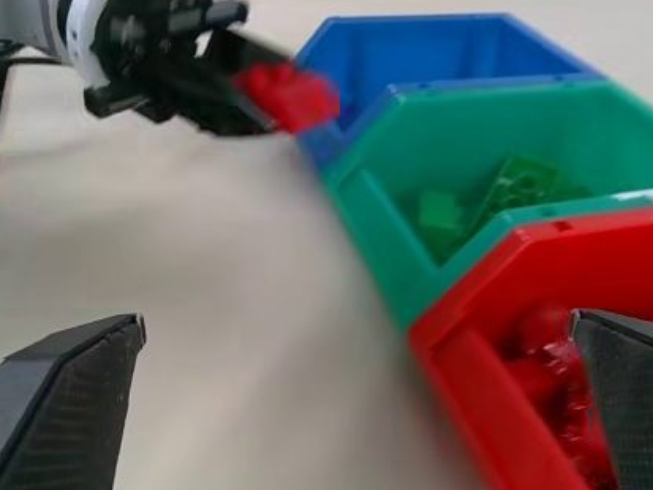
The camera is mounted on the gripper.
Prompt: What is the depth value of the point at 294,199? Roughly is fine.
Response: approx. 38 cm

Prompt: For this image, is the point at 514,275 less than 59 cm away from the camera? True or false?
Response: true

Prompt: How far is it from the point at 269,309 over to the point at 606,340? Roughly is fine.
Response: approx. 22 cm

